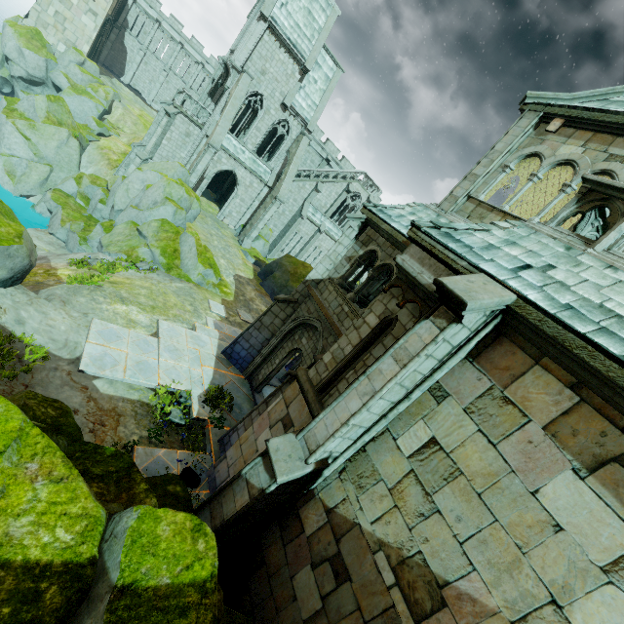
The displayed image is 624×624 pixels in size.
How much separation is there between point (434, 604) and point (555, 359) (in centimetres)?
373

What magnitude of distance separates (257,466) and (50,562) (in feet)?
12.3

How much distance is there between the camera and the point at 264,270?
2652cm

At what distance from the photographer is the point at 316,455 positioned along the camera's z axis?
5586 millimetres

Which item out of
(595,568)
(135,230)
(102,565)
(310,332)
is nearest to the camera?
(102,565)

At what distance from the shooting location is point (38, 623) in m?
2.29

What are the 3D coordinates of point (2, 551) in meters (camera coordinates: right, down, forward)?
(-2.46, 1.90, 2.48)

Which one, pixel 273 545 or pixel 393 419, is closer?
pixel 393 419

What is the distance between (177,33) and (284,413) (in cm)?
6572

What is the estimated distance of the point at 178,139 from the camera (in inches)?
1092

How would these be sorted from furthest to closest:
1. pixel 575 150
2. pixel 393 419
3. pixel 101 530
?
pixel 575 150
pixel 393 419
pixel 101 530

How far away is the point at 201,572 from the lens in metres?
2.91

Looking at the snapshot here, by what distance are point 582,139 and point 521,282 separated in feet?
22.5

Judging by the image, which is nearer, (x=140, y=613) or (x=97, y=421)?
(x=140, y=613)

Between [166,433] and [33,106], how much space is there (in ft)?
106

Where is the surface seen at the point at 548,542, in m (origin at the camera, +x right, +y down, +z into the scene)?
(2.83, 2.76, 3.73)

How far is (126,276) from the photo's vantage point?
14.4 m

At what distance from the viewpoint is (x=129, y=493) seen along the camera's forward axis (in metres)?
4.43

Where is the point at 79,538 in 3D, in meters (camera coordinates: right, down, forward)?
(-2.08, 2.03, 2.79)

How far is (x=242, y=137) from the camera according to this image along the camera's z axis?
95.8 ft

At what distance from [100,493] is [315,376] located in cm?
445

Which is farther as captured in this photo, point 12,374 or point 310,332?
point 310,332

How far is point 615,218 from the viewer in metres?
5.30
